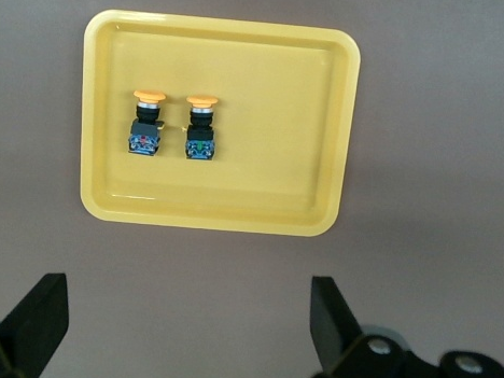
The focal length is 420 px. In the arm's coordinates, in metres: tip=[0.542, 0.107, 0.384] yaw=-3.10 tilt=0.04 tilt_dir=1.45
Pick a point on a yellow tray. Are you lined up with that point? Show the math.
Yellow tray: at (220, 25)
Where the gripper would land: (211, 138)
Gap right in the picture: about 0.012 m
Gap up in the picture: about 0.138 m
Picture right, in the arm's axes = (cos(yaw), sin(yaw)) = (cos(-3.10), sin(-3.10)) = (-0.999, -0.042)
Picture up, in the arm's axes = (-sin(yaw), cos(yaw)) = (0.042, -0.999)
Move = gap right * picture right + gap up * picture up = 0.012 * (-0.999, -0.042) + 0.138 * (0.042, -0.999) = (-0.006, -0.138) m
Goal = tip + move = (0.542, 0.107) + (-0.006, -0.138) = (0.536, -0.031) m
Distance to move = sqrt((-0.006)^2 + (-0.138)^2) = 0.138 m
Lined up (within 0.02 m)? 0.138 >= 0.02, so no
